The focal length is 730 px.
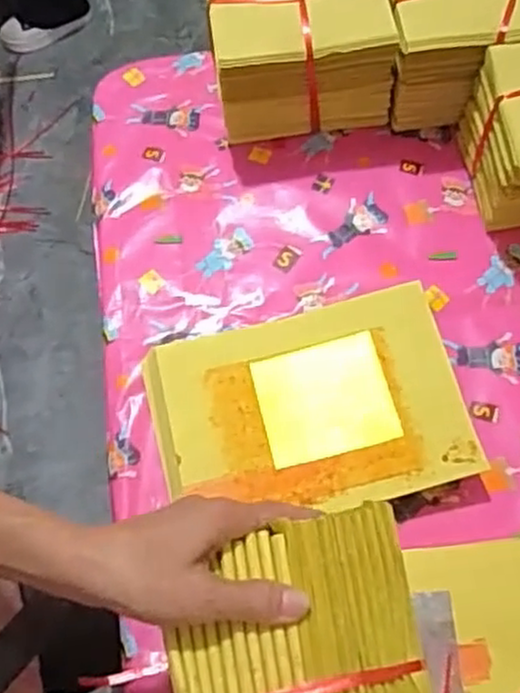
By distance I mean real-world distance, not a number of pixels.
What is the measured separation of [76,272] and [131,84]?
31.35 inches

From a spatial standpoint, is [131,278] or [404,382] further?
[131,278]

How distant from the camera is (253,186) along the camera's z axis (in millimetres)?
696

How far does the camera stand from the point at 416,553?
53.9 cm

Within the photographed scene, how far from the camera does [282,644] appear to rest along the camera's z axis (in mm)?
412

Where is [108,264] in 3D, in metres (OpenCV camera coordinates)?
(-0.139, -0.078, 0.673)

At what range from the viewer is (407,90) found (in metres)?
0.637

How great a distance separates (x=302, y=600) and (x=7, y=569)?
0.506ft

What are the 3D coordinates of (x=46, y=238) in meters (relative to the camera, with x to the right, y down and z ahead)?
(-0.451, -0.234, 1.541)

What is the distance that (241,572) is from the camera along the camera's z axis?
0.422 meters

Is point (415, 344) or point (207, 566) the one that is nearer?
point (207, 566)

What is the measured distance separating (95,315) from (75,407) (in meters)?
0.180

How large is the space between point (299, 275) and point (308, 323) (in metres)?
0.070

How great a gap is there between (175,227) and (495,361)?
31.6 cm

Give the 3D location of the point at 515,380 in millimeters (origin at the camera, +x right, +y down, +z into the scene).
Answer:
(217, 26, 616)

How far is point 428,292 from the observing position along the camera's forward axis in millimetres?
642

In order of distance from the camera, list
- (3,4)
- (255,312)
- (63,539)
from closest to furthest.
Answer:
1. (63,539)
2. (255,312)
3. (3,4)

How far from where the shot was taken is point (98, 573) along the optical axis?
382 mm

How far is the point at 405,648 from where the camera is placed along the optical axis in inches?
16.18

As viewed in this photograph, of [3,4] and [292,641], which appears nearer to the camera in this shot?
[292,641]

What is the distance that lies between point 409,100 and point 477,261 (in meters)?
0.161

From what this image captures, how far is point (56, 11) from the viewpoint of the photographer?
5.576 feet

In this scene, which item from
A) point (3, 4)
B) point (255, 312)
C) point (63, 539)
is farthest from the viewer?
point (3, 4)
